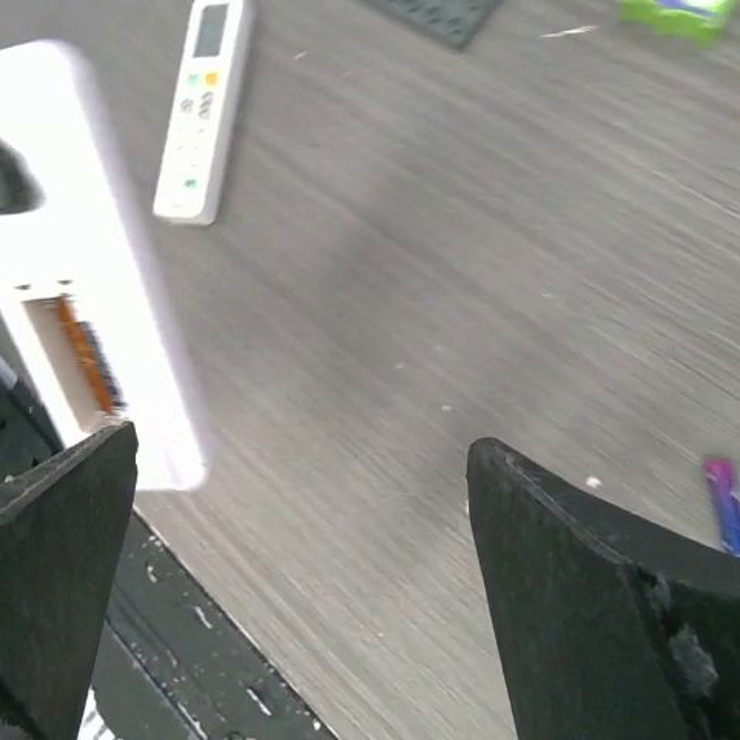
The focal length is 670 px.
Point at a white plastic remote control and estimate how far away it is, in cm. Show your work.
Location: (215, 53)
Edges: (172, 104), (234, 116)
Apparent size = sqrt((234 - 172)**2 + (116 - 104)**2) = 63 px
Physical size ~ 4.1 cm
Depth = focal length * physical size / apparent size = 670 * 4.1 / 63 = 43.6 cm
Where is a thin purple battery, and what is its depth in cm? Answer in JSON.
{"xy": [719, 469], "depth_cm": 30.1}
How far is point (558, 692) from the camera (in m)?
0.095
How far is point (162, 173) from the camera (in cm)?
41.9
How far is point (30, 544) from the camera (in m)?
0.095
